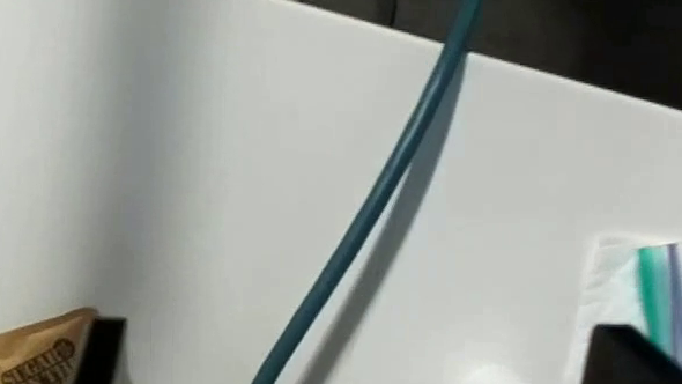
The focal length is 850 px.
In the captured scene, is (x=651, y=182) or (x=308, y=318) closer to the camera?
(x=308, y=318)

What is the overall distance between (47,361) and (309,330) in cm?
11.6

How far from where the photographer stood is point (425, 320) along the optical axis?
1.234 feet

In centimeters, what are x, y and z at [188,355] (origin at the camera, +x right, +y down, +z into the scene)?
(-6.7, 7.2, 36.5)

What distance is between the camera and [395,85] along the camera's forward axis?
1.176ft

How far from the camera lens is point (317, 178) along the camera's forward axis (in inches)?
14.20

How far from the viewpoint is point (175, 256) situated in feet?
1.173

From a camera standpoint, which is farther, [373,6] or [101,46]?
[373,6]

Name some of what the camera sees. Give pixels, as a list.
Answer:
- green cable (350, 237)

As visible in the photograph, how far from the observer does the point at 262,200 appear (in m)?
0.359

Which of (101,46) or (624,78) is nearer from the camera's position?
(101,46)

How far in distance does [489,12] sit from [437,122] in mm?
947

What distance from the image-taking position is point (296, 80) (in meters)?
0.353

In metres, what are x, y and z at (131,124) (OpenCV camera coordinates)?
(-0.087, -0.028, 0.346)

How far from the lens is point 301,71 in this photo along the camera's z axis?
1.156 feet

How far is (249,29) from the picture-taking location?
1.138 feet

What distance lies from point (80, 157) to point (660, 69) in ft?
3.725

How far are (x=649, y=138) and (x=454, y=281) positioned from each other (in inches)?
3.81
